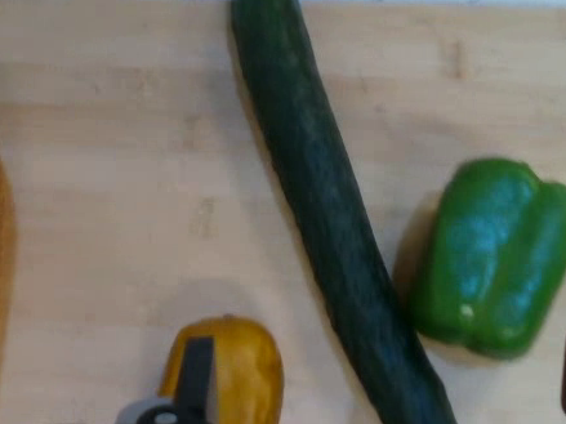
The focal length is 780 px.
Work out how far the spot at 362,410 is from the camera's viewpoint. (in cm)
39.7

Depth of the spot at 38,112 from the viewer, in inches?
17.6

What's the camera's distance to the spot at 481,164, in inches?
15.3

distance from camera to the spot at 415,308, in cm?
38.0

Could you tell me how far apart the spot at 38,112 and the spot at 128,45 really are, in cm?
6.6

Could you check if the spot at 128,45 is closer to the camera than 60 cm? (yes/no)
yes

